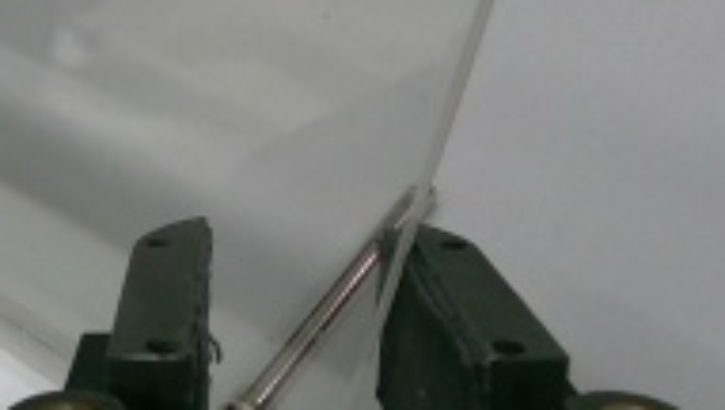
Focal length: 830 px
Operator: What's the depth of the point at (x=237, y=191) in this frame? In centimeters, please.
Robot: About 19.1 cm.
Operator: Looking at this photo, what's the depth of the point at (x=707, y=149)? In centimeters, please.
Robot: Roughly 18.1 cm from the viewpoint.
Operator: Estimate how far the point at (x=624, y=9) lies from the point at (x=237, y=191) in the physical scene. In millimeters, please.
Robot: I'd say 98 mm.
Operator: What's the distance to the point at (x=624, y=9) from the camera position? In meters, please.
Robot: 0.203 m from the camera.
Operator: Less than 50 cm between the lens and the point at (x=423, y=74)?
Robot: Yes
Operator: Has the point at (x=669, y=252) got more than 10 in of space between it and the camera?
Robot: No
